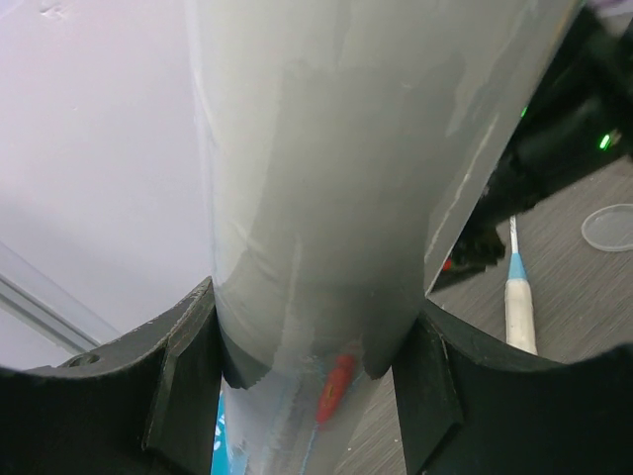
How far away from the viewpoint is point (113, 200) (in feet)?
2.142

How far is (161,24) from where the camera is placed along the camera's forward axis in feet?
1.948

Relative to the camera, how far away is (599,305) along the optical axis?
36.6cm

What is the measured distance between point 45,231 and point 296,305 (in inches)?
28.04

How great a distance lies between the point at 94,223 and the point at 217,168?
2.261 feet

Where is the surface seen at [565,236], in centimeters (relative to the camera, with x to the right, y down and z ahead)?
(28.6, -0.4, 44.4)

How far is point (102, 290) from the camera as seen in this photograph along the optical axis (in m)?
0.694

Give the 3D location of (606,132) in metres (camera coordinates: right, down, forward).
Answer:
(0.154, -0.057, 0.205)

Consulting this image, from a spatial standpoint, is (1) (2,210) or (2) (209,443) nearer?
(2) (209,443)

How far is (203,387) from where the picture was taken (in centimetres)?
10.8

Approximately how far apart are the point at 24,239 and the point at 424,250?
2.455ft

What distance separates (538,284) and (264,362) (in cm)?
41.1

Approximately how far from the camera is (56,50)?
564 mm

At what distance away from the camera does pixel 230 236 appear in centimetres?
7.5

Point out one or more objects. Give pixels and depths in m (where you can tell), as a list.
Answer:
- long tube (326,168): 0.059 m
- clear round lid (612,226)

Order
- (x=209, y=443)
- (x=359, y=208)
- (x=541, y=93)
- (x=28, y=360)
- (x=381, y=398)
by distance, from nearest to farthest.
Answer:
(x=359, y=208) → (x=209, y=443) → (x=541, y=93) → (x=381, y=398) → (x=28, y=360)

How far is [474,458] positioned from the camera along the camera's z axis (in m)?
0.072

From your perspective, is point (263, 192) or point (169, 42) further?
point (169, 42)
